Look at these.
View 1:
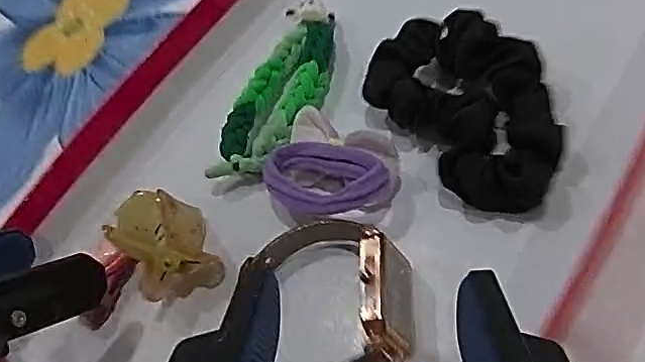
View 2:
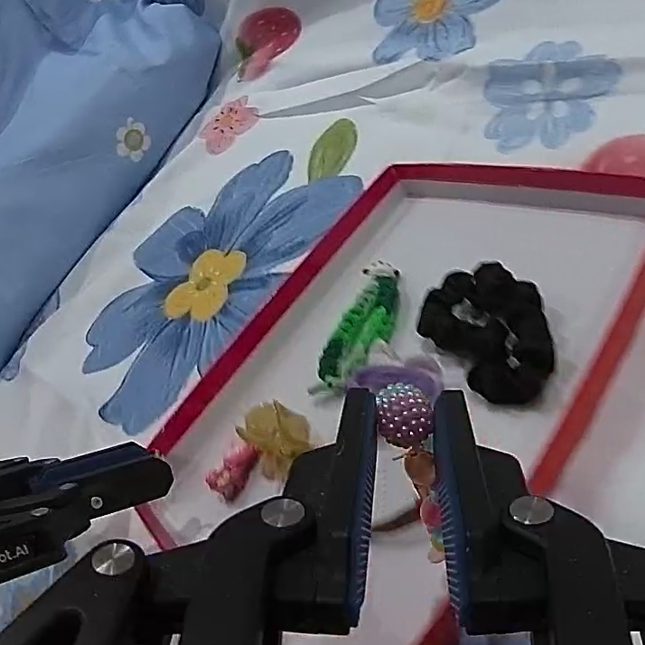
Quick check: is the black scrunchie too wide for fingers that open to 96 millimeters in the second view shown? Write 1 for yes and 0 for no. 0
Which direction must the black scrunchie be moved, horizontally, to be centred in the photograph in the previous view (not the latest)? left
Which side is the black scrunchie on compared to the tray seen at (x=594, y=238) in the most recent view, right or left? left
